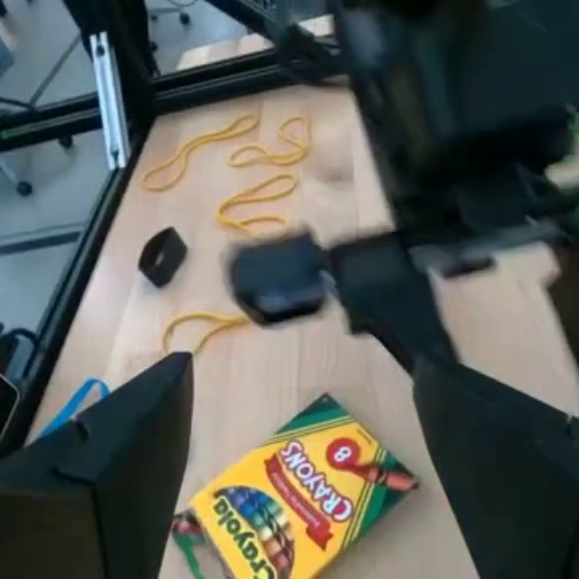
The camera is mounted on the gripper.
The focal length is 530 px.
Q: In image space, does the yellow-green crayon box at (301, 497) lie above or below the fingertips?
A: below
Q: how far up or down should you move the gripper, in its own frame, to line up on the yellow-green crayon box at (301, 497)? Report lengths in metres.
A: down 0.139
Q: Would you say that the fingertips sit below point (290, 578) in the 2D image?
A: no
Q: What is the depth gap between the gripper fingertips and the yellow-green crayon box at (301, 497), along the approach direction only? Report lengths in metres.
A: 0.115
